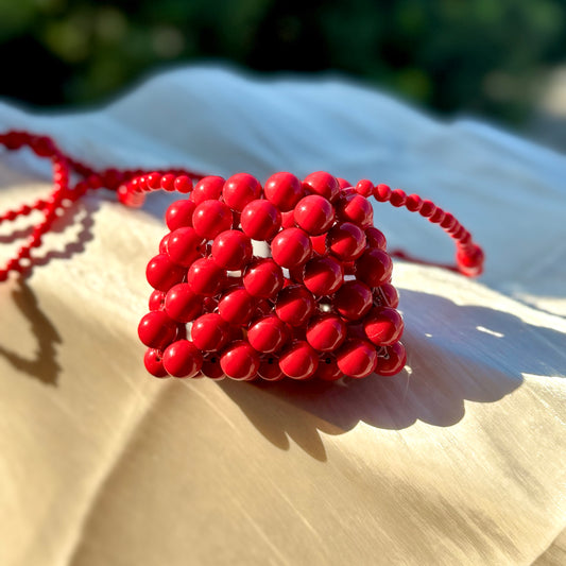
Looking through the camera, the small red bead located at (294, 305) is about 293 mm away.
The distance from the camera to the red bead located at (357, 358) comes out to 296 mm.
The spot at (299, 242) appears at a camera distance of 287 mm.
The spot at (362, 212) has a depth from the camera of 296 mm.
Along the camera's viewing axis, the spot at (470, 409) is 308 mm out.
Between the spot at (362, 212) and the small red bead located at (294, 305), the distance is 34 mm.
